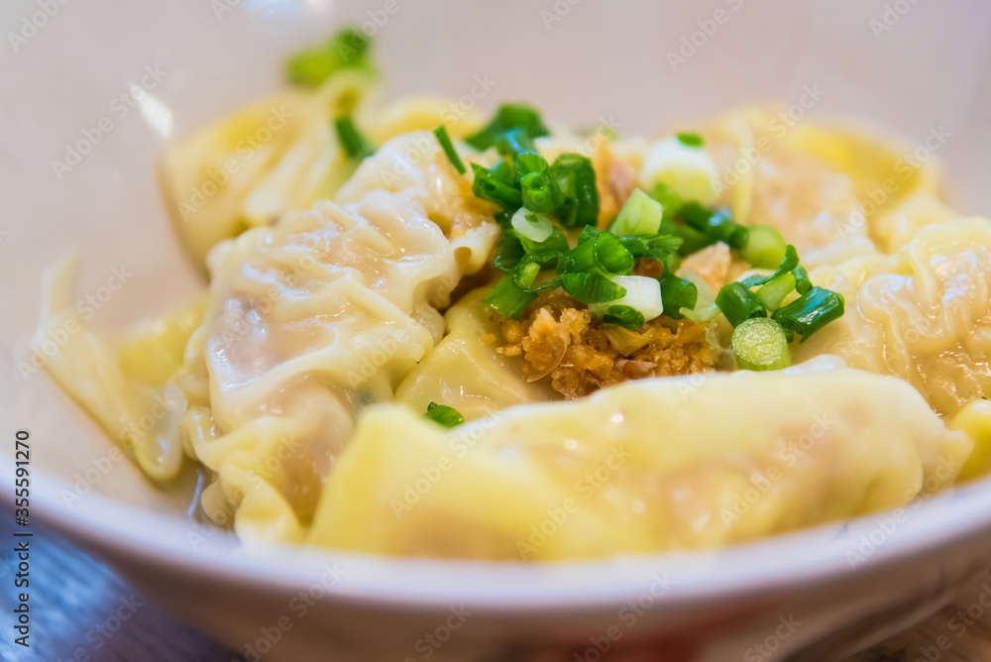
End to end, the dumpling wrapper at (640, 467) spans about 65 mm.
Of the two, the chopped green onion at (507, 123) and the dumpling wrapper at (640, 467), the farther is the chopped green onion.
End to end, the chopped green onion at (507, 123) spans about 12 mm.
